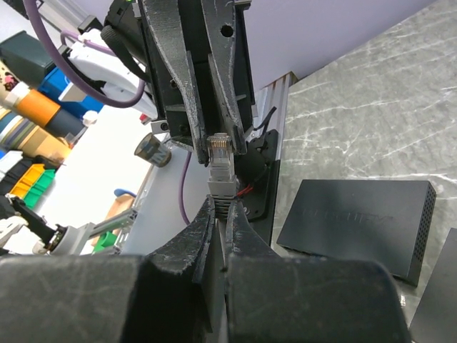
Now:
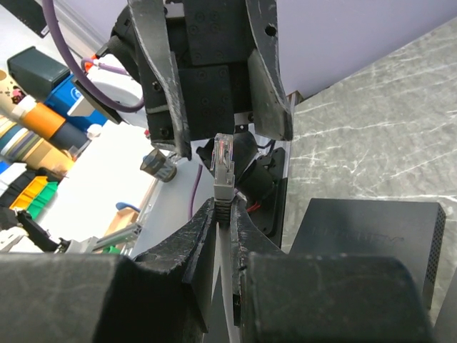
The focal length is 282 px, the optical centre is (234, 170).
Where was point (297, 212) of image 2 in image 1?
[289, 194]
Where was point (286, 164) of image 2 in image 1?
[279, 146]
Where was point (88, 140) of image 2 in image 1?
[85, 127]
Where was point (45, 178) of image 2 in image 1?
[42, 166]
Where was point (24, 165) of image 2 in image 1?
[20, 153]
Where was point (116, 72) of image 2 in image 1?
[103, 52]
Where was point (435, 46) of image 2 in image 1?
[432, 20]
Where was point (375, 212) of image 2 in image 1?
[366, 192]
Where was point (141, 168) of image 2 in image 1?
[135, 153]
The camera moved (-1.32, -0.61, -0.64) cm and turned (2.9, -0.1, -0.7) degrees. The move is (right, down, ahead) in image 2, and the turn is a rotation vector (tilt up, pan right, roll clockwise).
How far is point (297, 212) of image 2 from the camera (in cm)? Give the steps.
Same point in image 1: (289, 194)
Lens distortion: small
Without the rotation = (289, 194) rotated by (-2.9, 0.1, 0.7) degrees = (289, 209)
Disparity in x = 289 - 297 = -8 px, too small to triangulate
Depth by eye ~ 44.4 cm
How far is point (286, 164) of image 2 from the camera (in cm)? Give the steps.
Same point in image 1: (279, 146)
Lens distortion: small
Without the rotation = (279, 146) rotated by (-2.9, 0.1, 0.7) degrees = (280, 161)
Disparity in x = 280 - 286 = -6 px, too small to triangulate
Depth by eye ~ 54.0 cm
